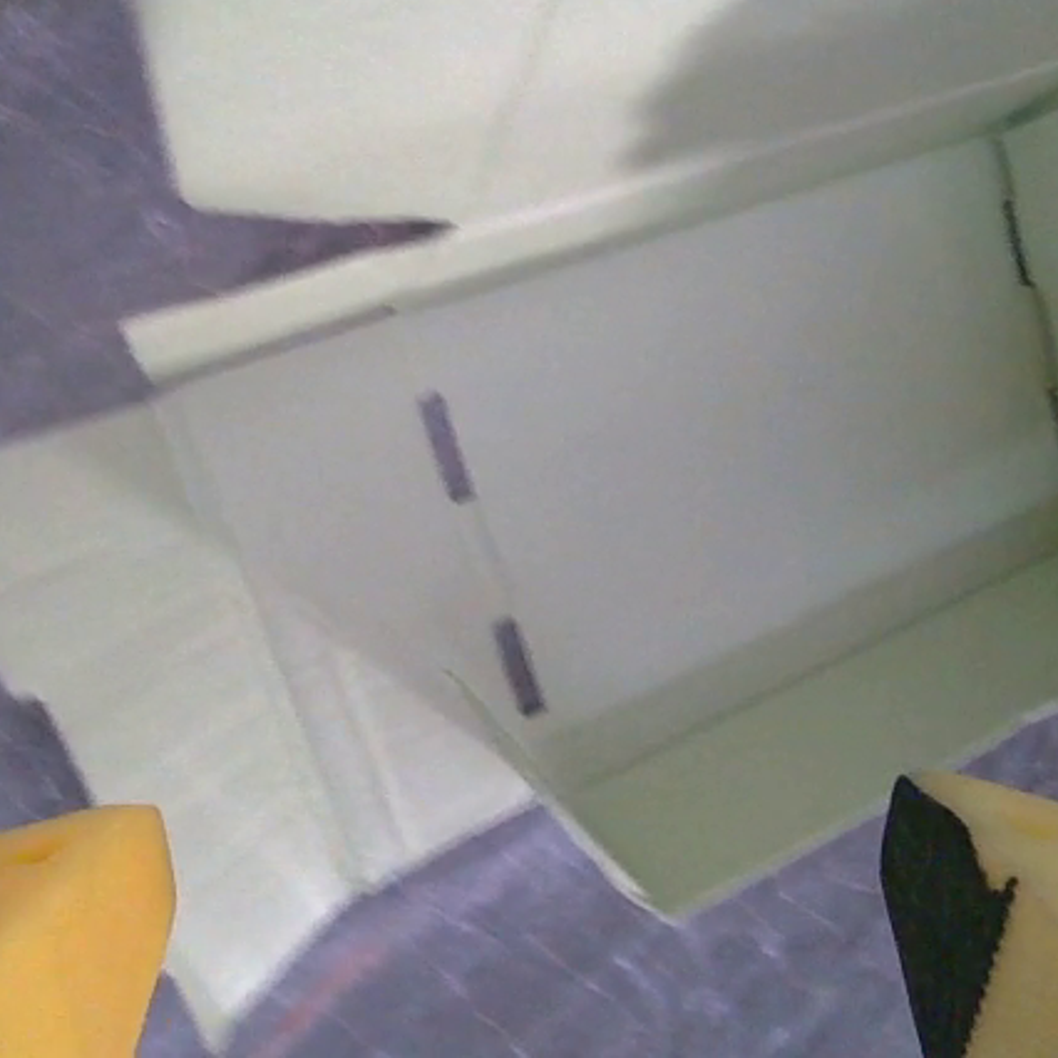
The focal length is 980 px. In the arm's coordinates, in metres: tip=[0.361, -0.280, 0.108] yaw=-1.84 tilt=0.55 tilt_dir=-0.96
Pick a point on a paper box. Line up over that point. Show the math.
Paper box: at (723, 537)
Going straight down, the gripper lands at: (348, 638)
Offset right in the image ≈ 0.079 m
Offset up in the image ≈ 0.015 m
Image right, in the arm's axes = (cos(yaw), sin(yaw)) = (cos(-1.84), sin(-1.84)) = (-0.266, -0.964)
Image up, in the arm's axes = (-sin(yaw), cos(yaw)) = (0.964, -0.266)
Move = offset right × image right + offset up × image up = 0.079 × (-0.266, -0.964) + 0.015 × (0.964, -0.266) = (-0.007, -0.080) m
New position = tip + move = (0.361, -0.280) + (-0.007, -0.080) = (0.354, -0.360) m
Length of the move = √((-0.007)² + (-0.080)²) = 0.080 m
Lined up before moving (within 0.02 m)? 0.080 ≥ 0.02, so no
